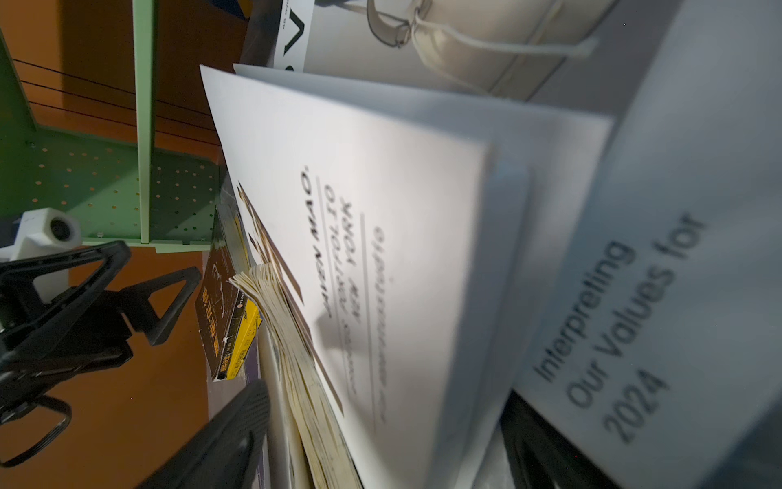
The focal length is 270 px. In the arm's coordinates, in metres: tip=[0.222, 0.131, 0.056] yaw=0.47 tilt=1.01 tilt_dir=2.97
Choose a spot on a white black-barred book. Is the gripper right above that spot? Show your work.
White black-barred book: pixel (381, 212)
Spot straight below the gripper: (391, 388)
Offset right in the image ≈ 0.044 m (as if seen from straight overhead; perspective puts the point's pixel left of the landing spot)
Offset up in the image ≈ 0.051 m
Image right, in the arm's axes = (cos(yaw), sin(yaw)) = (cos(0.47), sin(0.47)) = (0.892, 0.453)
Image up, in the arm's axes = (-sin(yaw), cos(yaw)) = (-0.453, 0.892)
Move = offset right × image right + offset up × image up = 0.044 × (0.892, 0.453) + 0.051 × (-0.453, 0.892) = (0.016, 0.065) m
Target = tip + move = (0.222, 0.131) + (0.016, 0.065) = (0.238, 0.196) m
Distance to move = √(0.016² + 0.065²) = 0.067 m
Lined up (within 0.02 m)? 0.067 ≥ 0.02, so no
